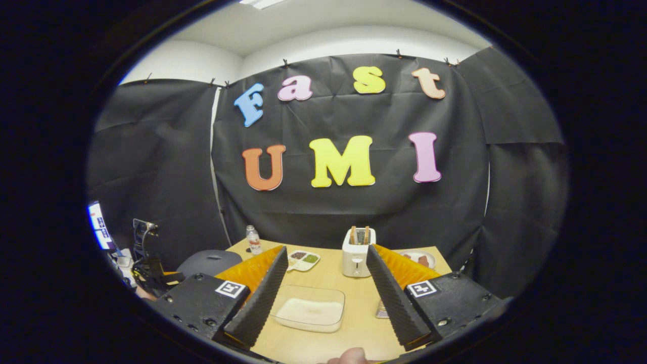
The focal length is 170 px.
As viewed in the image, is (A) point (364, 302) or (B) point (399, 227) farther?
(B) point (399, 227)

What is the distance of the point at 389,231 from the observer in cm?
81.6

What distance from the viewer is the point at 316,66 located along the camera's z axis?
834 millimetres

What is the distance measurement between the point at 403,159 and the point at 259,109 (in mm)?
976

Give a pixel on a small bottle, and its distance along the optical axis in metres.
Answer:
(253, 239), 0.683 metres

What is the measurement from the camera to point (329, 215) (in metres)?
0.886

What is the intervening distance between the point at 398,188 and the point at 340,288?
614mm

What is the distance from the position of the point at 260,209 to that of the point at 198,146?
26.13 inches

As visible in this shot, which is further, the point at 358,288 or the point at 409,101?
the point at 409,101

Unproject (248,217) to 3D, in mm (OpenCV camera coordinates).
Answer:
(-512, 244, 985)

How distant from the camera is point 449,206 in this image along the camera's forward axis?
71.0 centimetres

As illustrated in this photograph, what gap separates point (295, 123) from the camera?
910mm

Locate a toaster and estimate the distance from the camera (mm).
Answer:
[357, 258], 522 mm

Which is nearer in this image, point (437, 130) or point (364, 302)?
point (364, 302)

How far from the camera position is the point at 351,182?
34.02 inches

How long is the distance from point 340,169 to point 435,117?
27.08 inches

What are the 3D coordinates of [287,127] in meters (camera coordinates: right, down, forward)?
(-0.231, -0.410, 0.918)

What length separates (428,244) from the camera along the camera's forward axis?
75.5 cm

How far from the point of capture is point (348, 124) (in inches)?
33.39
